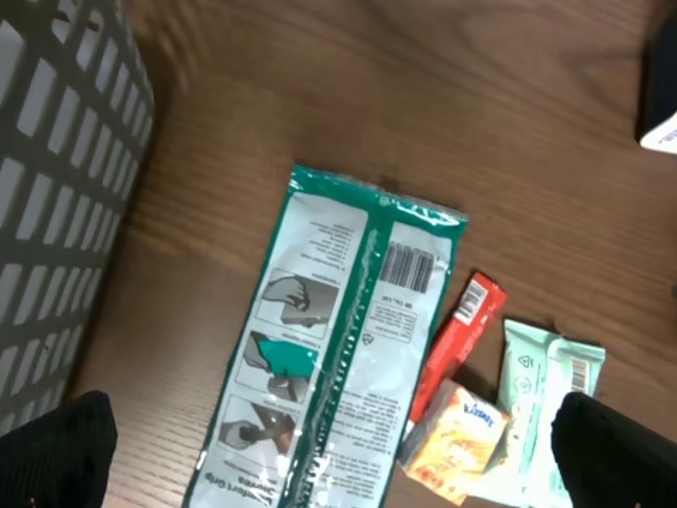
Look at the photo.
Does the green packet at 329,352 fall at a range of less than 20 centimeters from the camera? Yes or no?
no
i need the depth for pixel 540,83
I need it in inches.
15.3 inches
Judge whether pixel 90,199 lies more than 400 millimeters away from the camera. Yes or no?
no
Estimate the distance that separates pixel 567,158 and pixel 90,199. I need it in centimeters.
35.7 centimeters
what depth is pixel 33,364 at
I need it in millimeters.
221 millimeters
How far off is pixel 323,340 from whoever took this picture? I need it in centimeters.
32.9 centimeters
